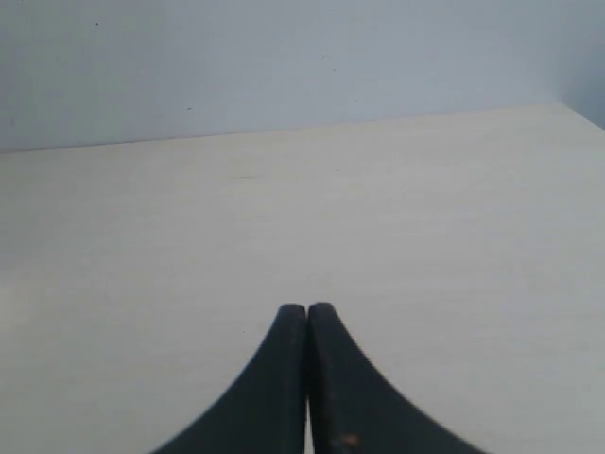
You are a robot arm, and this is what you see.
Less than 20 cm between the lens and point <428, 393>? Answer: nope
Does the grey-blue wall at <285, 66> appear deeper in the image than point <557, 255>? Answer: yep
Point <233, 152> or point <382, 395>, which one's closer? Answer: point <382, 395>
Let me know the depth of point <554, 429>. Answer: approx. 28.0 cm
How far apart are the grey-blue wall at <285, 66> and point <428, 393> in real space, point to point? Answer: approx. 45.4 cm
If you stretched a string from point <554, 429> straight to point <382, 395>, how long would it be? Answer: approx. 26.7 cm
